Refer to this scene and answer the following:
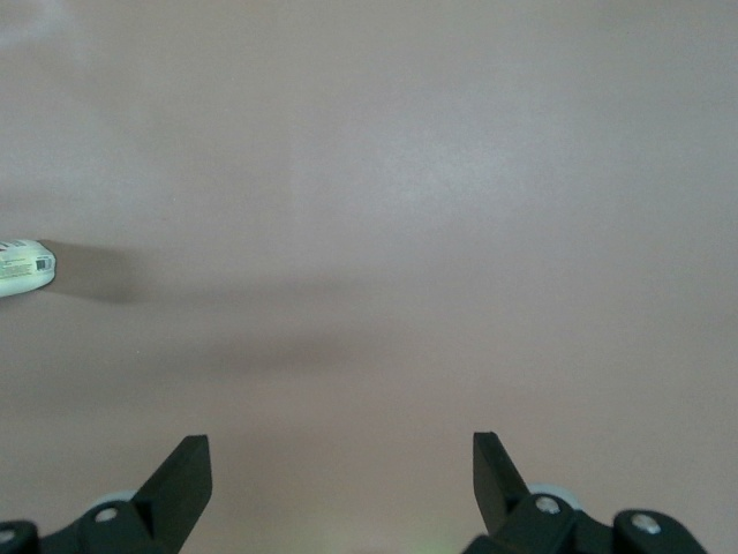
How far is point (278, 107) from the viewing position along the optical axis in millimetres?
618

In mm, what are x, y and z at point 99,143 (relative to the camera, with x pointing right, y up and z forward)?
(-387, 192, 629)

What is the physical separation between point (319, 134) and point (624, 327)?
524 millimetres

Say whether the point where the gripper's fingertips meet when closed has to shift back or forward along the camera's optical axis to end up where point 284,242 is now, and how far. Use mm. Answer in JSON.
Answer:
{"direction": "forward", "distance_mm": 482}

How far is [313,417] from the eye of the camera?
685 millimetres

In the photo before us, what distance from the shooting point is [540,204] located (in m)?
0.632

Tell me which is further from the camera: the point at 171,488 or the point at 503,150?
the point at 503,150

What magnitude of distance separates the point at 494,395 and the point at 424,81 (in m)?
0.466

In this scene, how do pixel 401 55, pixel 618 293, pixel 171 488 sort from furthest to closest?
pixel 618 293
pixel 401 55
pixel 171 488

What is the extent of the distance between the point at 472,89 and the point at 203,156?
38.7 centimetres

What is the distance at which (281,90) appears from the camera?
0.615m

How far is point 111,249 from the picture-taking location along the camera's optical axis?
2.138ft

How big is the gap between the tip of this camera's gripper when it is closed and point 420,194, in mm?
508

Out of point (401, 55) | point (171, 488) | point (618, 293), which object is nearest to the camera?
point (171, 488)

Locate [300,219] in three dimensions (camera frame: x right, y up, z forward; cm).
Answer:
(-10.2, 8.4, 64.0)

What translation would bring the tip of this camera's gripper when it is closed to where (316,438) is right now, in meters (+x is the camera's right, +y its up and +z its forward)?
(-0.075, -0.187, 0.526)

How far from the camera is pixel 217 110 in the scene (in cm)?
62.0

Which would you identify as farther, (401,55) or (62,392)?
(62,392)

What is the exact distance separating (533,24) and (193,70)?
469mm

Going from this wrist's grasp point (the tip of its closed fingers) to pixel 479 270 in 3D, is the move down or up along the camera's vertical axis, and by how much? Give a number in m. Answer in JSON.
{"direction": "up", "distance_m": 0.072}

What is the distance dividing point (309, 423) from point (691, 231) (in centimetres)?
62.8

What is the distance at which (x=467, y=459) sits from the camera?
0.691 metres

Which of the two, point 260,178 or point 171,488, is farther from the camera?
point 260,178

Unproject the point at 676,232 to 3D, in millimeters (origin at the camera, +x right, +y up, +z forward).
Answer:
(437, 66, 635)

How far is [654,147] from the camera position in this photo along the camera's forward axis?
61.8 cm

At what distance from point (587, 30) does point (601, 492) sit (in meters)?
0.682

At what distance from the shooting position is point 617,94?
23.97 inches
